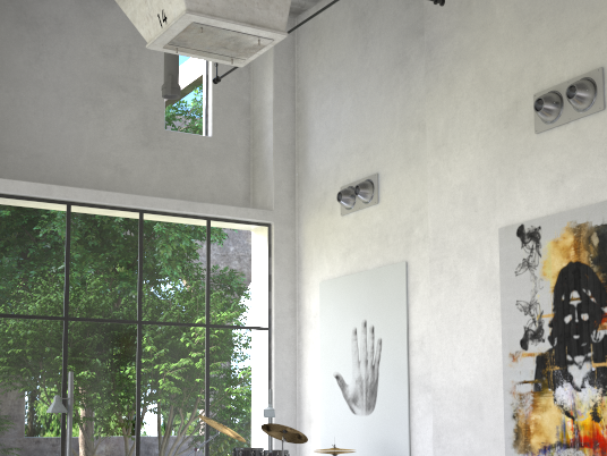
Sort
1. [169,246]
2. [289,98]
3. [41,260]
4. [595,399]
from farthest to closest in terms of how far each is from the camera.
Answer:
[169,246], [41,260], [289,98], [595,399]

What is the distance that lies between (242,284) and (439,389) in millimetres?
27610

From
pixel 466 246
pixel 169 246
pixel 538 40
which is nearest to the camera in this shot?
pixel 538 40

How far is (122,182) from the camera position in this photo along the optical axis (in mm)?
16224

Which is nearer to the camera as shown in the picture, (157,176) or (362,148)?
(362,148)

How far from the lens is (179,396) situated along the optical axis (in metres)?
33.3

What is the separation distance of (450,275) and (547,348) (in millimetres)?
1973

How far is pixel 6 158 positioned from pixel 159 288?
19.5 metres

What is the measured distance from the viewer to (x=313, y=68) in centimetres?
1684

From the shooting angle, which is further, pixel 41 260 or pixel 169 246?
pixel 169 246

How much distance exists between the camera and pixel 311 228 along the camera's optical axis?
1636 cm

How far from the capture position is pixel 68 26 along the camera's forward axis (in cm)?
1622

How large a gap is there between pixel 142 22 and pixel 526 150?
15.0ft

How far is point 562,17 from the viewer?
11137 millimetres

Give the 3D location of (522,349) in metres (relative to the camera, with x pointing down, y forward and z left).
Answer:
(1.37, 11.08, -2.46)

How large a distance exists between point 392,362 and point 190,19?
581 centimetres

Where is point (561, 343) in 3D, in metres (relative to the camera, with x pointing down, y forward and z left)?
(1.24, 10.57, -2.77)

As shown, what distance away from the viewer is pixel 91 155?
16.0 meters

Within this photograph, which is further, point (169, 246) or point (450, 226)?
point (169, 246)

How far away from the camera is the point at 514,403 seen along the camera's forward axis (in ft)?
36.4

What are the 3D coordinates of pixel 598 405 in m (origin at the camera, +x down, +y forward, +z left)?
(1.81, 10.02, -3.02)

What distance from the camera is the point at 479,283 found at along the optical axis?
1187cm

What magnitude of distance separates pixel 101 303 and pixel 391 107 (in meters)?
19.1
